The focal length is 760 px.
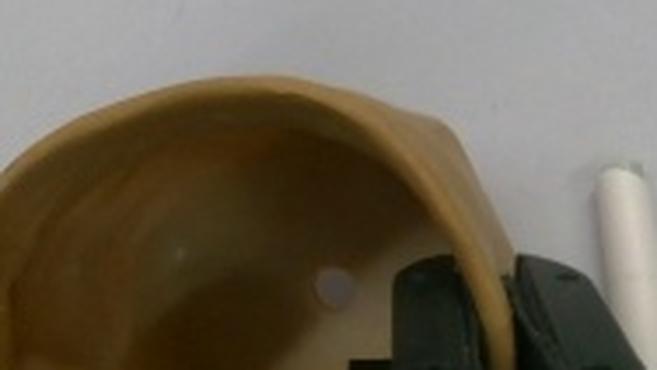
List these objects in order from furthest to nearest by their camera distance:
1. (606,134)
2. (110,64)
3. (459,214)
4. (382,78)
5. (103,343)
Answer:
(110,64)
(382,78)
(606,134)
(103,343)
(459,214)

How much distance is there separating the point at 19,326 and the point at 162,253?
0.031 metres

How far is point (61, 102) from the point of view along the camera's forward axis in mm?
224

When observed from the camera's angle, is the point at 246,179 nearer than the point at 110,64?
Yes

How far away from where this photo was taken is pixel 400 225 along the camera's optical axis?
157mm

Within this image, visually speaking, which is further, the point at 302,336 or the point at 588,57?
the point at 588,57

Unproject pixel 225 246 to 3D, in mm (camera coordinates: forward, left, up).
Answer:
(162, 21, -13)

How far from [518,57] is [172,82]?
94 millimetres

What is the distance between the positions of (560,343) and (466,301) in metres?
0.017

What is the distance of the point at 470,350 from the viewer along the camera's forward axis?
0.272ft

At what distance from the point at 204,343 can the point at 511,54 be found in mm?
108

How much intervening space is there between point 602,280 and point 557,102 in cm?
4.9

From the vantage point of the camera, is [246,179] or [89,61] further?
[89,61]

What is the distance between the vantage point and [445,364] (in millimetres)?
79

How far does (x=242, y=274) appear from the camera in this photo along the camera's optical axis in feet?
0.539

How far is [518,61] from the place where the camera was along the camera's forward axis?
0.656ft

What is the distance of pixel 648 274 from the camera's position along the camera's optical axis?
6.54 inches

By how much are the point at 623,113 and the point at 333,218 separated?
0.267 feet

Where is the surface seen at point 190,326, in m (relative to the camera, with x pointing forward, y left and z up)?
(0.162, 0.029, -0.030)

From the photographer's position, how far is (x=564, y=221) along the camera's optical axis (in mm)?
178

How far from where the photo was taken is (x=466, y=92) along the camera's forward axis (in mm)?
199

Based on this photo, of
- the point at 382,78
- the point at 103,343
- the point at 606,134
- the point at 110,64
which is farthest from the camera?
the point at 110,64

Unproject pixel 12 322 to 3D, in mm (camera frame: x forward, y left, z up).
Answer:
(134, 54, -24)
